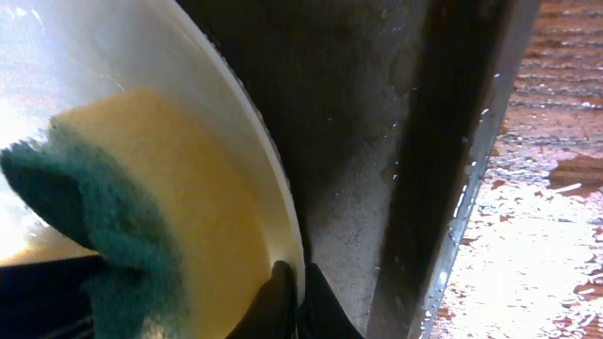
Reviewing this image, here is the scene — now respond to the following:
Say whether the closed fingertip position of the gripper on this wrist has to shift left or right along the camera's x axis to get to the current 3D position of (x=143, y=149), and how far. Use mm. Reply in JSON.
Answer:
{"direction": "left", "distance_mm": 45}

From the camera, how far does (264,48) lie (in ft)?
0.23

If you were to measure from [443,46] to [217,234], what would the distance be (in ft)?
0.26

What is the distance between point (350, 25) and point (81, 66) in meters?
0.08

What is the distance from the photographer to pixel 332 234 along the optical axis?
0.284 feet

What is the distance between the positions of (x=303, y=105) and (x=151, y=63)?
0.04m

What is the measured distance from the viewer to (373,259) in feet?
0.28

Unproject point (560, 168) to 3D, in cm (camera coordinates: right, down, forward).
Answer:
(6.0, 0.0, 7.0)

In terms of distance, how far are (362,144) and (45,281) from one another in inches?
3.24

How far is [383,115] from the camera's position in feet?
0.23

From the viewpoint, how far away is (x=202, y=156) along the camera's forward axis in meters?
0.09

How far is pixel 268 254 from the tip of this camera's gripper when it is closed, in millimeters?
12

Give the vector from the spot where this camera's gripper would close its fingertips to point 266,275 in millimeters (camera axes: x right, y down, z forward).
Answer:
(-10, -1, 3)

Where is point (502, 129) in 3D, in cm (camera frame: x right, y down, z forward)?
(4.6, -0.9, 6.8)

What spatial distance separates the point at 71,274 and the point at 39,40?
0.07m

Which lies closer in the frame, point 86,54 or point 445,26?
point 445,26

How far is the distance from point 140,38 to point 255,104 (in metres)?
0.04

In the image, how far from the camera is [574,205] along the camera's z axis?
7.3cm

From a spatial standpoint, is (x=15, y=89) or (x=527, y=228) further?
(x=15, y=89)

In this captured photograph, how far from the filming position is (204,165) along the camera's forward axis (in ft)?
0.29

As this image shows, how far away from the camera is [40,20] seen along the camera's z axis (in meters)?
0.09

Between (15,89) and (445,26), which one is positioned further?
(15,89)

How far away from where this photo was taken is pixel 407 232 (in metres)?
0.08

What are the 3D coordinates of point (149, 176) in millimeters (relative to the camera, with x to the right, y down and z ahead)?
(-44, 2, 89)
